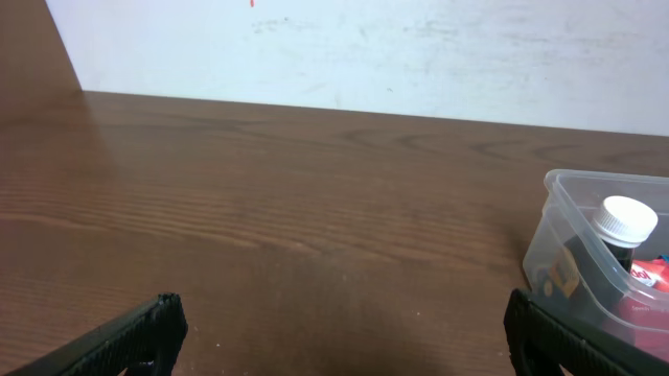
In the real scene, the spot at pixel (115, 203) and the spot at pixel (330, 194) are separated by 0.242 m, point to point.
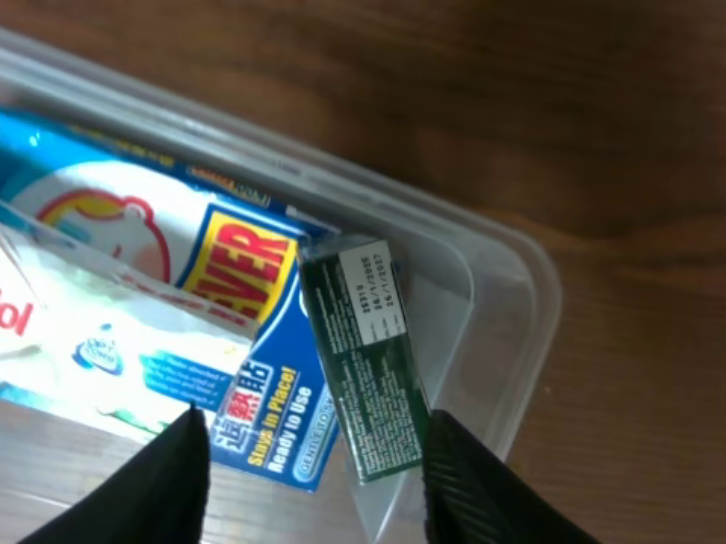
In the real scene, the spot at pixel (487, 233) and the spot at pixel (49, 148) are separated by 0.184 m, point to point.
